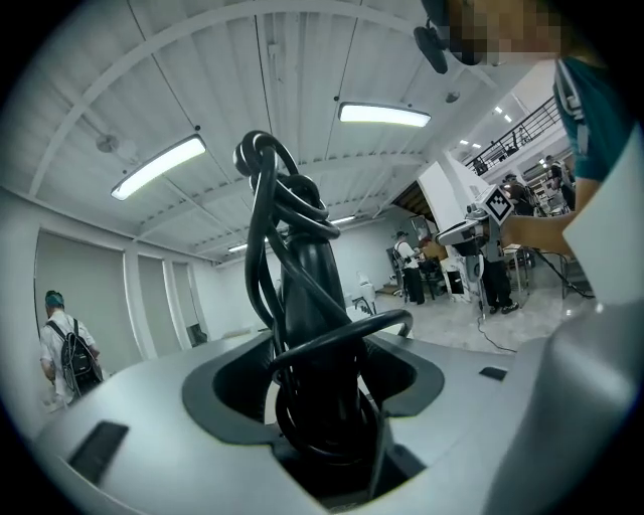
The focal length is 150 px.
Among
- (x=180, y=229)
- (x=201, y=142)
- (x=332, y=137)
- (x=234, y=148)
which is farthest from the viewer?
(x=180, y=229)

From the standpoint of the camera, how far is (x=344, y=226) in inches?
200.66

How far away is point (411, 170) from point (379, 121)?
91.04 inches

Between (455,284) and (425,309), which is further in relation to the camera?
(425,309)

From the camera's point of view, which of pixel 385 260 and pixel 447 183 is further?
pixel 385 260

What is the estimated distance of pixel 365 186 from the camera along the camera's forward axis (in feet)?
11.490

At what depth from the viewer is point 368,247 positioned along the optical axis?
5313 mm

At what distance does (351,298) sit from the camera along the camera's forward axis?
5.001 m

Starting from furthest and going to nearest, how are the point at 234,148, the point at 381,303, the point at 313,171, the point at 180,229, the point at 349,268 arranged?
the point at 349,268 > the point at 381,303 > the point at 180,229 > the point at 313,171 > the point at 234,148

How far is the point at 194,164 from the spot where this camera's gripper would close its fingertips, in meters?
2.280

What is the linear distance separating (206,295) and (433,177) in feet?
21.354

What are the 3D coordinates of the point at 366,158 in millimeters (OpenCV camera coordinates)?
(793, -1721, 2297)

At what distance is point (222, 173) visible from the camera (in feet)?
5.578

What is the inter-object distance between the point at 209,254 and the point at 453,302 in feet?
20.605

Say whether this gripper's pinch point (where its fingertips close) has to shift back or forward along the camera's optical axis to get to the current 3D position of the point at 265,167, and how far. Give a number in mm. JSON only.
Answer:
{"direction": "back", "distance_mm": 30}

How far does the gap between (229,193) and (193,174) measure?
1.874 feet

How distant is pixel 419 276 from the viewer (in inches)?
117.18

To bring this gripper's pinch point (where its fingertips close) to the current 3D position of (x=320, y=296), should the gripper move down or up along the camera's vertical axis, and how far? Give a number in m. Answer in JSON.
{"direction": "up", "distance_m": 0.032}

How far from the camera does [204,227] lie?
281.3cm

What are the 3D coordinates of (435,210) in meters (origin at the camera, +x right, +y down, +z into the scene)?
(2.690, -1.114, 3.010)

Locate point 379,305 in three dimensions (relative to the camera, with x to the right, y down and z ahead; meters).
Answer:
(1.653, 1.327, 4.006)

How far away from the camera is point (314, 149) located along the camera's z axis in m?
1.883

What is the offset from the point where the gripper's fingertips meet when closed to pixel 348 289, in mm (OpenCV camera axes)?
(945, 1016, 4984)

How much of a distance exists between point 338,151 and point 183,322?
4645 mm

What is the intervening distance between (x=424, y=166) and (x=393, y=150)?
36.35 inches

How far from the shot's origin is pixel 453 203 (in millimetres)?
2510

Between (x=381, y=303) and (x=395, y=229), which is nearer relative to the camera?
(x=381, y=303)
